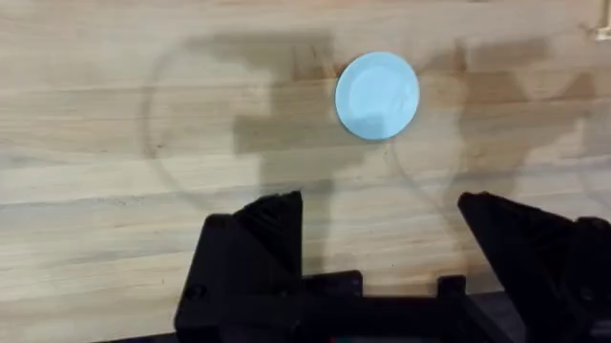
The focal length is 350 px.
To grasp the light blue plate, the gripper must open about 12 centimetres.
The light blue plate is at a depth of 46 centimetres.
